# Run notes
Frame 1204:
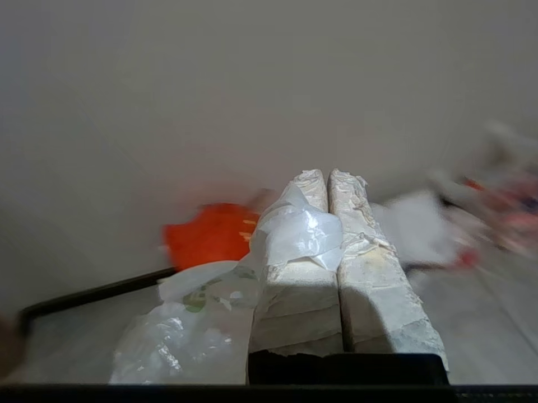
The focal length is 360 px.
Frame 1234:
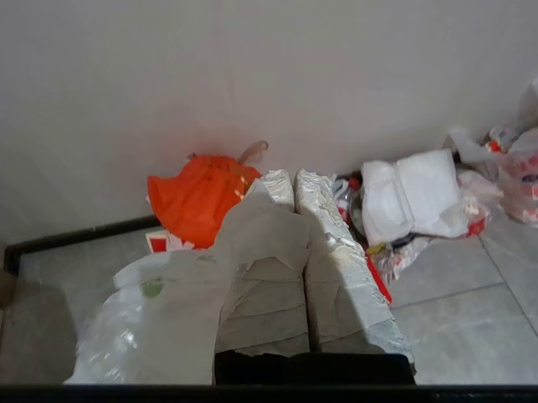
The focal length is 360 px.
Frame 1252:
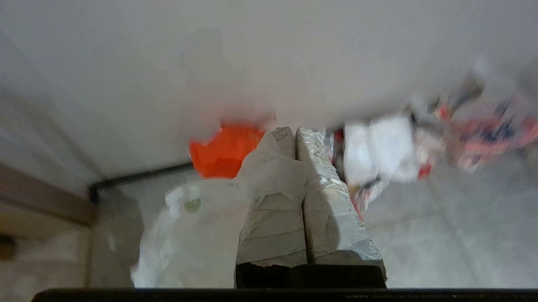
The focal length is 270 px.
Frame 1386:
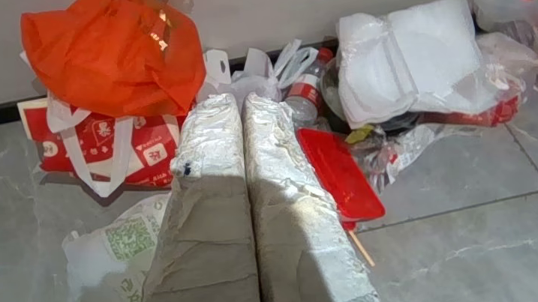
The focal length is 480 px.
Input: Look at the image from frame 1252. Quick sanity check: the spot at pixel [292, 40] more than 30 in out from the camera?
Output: no
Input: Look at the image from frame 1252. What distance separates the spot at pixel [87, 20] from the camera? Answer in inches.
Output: 18.4 in
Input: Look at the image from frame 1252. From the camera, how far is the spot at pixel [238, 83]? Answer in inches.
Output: 27.3 in
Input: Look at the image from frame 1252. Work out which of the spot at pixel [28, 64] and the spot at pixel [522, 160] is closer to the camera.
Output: the spot at pixel [28, 64]
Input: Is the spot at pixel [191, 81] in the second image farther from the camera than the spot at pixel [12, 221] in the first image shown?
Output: no
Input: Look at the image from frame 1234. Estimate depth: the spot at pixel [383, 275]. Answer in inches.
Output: 35.6 in
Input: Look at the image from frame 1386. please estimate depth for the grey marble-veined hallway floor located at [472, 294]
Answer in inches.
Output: 29.8 in
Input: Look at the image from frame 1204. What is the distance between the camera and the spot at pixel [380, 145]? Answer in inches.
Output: 35.2 in
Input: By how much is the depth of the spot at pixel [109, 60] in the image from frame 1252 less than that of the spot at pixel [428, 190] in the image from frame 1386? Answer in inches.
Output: 11.8 in
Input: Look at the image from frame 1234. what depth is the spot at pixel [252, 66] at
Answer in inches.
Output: 25.3 in
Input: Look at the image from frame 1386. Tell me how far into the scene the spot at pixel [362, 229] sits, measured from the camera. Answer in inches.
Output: 31.4 in
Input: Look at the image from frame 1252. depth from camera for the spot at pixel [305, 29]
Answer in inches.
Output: 23.0 in
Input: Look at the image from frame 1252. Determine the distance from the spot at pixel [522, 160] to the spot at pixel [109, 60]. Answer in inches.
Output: 53.2 in
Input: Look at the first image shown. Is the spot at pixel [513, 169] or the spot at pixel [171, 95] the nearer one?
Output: the spot at pixel [171, 95]
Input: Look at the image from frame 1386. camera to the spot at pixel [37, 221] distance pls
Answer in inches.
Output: 29.6 in
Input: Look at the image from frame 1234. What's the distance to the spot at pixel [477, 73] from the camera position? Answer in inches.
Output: 31.0 in
